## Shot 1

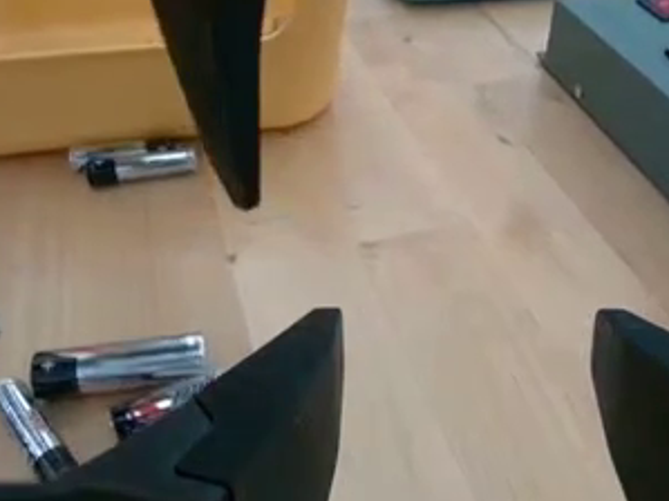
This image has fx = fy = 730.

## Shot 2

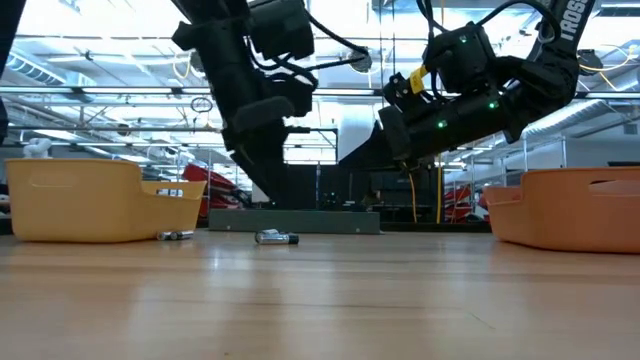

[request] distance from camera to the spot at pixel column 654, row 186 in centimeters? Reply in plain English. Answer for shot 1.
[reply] Its depth is about 29.5 centimeters.
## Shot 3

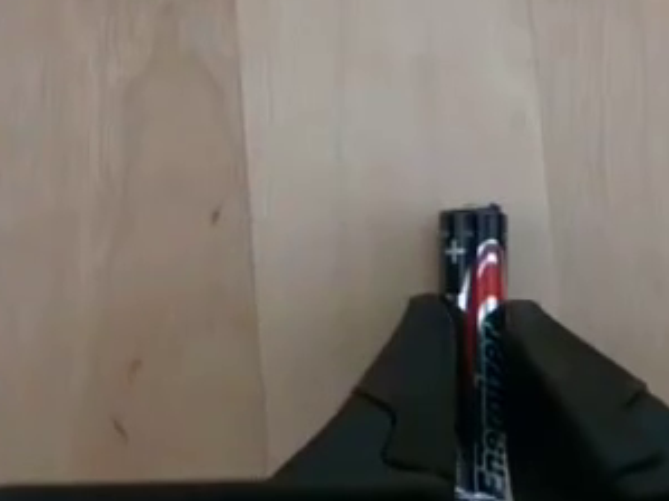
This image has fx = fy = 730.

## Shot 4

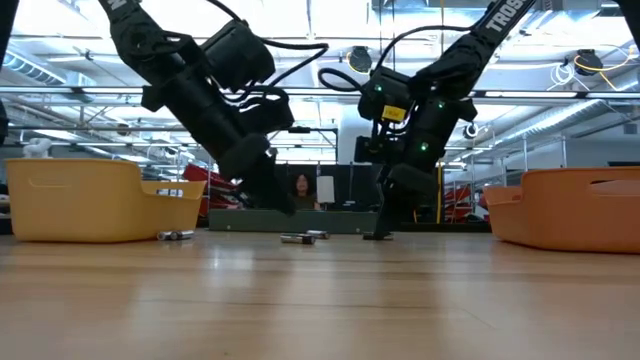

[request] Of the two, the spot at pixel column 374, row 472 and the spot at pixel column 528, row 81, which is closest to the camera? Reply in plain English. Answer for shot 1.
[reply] the spot at pixel column 374, row 472
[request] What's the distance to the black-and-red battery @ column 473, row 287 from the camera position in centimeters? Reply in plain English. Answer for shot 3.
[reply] Estimated at 9.4 centimeters.
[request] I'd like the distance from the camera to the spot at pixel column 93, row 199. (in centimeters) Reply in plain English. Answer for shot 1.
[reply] Approximately 29.3 centimeters.
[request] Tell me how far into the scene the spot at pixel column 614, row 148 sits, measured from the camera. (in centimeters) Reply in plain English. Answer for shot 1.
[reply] Approximately 31.6 centimeters.
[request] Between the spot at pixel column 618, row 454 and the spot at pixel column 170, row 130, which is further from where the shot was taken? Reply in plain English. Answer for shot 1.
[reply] The spot at pixel column 170, row 130 is further.
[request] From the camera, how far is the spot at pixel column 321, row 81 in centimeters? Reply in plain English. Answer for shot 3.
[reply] I'd estimate 10.0 centimeters.
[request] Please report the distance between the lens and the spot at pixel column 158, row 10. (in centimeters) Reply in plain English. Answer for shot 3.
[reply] The depth is 10.1 centimeters.
